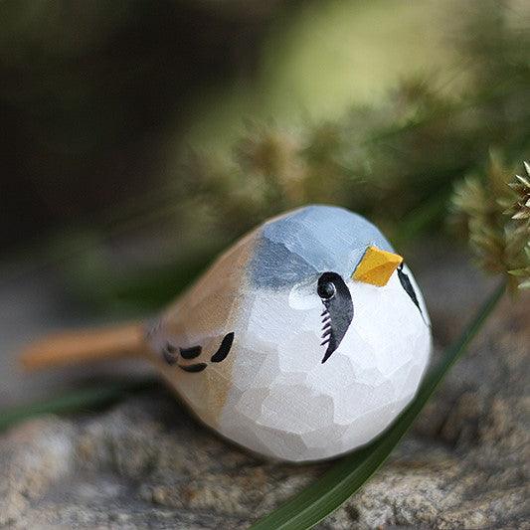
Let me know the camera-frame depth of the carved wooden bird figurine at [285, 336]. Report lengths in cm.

Approximately 22.8 cm

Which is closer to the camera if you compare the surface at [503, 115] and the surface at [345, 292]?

The surface at [345, 292]

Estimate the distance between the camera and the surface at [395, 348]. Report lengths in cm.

Approximately 23.2 cm

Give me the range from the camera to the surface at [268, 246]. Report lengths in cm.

Approximately 23.5 cm

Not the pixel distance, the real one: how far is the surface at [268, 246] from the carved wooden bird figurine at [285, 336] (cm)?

Approximately 1.9 cm

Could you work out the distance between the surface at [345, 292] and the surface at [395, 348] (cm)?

Approximately 1.5 cm

